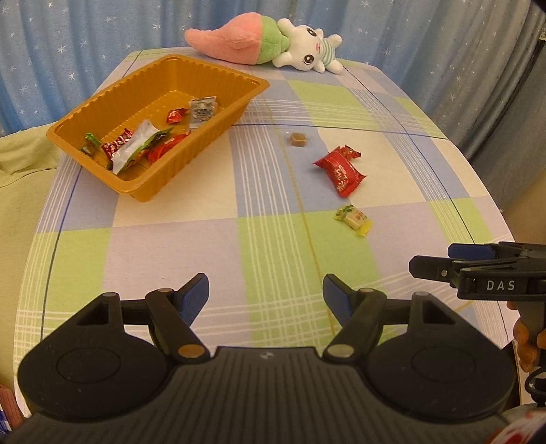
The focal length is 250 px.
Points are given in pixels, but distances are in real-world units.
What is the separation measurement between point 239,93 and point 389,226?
295 millimetres

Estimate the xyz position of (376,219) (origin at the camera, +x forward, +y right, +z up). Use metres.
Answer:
(0.308, 0.142, -0.004)

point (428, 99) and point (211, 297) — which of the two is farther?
point (428, 99)

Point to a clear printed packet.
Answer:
[203, 109]

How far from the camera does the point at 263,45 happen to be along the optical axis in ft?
1.498

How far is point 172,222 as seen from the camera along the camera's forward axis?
0.865 ft

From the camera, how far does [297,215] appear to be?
0.963ft

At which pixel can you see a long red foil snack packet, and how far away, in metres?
(340, 171), 0.312 metres

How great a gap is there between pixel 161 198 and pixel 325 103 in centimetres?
36.1

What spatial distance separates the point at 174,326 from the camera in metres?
0.071

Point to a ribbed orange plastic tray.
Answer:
(218, 126)

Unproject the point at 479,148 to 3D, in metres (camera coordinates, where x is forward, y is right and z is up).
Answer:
(1.022, 1.204, 0.386)

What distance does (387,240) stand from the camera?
29.0 centimetres

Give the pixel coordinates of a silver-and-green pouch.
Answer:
(137, 145)

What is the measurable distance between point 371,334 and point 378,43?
36.81 inches

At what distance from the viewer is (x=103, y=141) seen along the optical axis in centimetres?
31.8

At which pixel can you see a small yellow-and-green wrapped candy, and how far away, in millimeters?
(354, 219), 288 millimeters

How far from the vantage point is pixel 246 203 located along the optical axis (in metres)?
0.293

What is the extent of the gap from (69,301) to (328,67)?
0.698 m

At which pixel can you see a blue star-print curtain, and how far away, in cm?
[85, 41], 50.4 cm

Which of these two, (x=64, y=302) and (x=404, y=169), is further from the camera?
(x=404, y=169)

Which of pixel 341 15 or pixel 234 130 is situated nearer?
pixel 234 130

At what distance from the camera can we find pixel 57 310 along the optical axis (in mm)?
181
